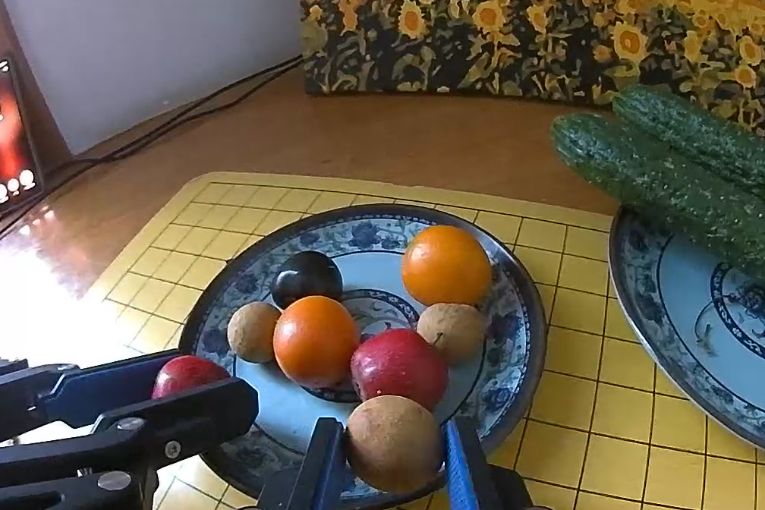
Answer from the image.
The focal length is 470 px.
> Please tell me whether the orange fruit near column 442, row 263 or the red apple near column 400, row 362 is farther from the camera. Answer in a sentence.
The farther one is the orange fruit.
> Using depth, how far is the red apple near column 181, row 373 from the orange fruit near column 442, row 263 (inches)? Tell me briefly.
Close to 3.9 inches.
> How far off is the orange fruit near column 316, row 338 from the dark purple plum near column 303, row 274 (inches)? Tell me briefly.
~1.5 inches
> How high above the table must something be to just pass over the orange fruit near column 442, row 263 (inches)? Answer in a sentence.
It reaches 1.6 inches.
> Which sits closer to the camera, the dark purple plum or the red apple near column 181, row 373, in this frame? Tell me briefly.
Looks like the red apple.
